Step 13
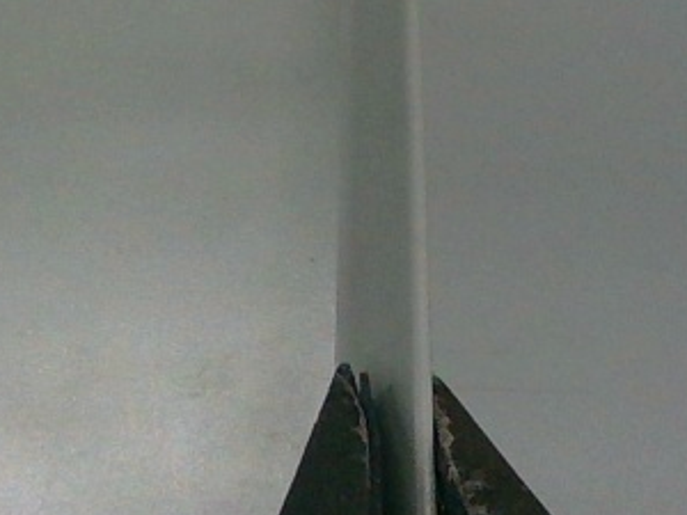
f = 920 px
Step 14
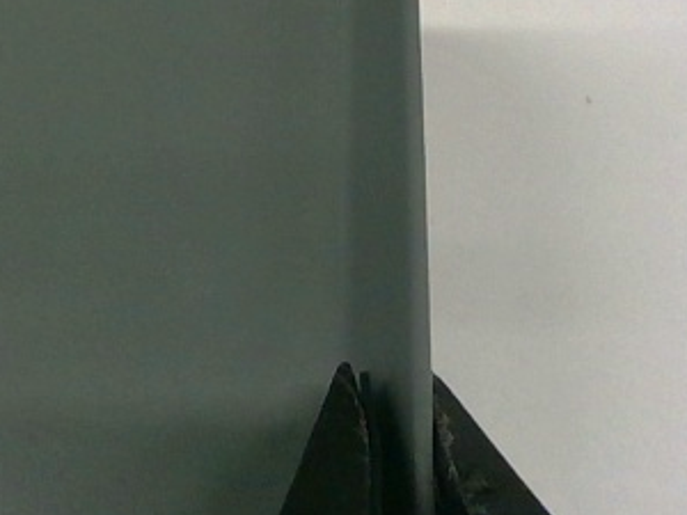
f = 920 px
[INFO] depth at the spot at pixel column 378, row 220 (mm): 112
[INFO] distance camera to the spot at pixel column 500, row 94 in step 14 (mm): 226
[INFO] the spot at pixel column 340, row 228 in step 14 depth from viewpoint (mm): 119
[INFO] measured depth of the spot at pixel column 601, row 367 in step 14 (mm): 191
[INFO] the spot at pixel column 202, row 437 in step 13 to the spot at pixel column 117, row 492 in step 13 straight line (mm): 11
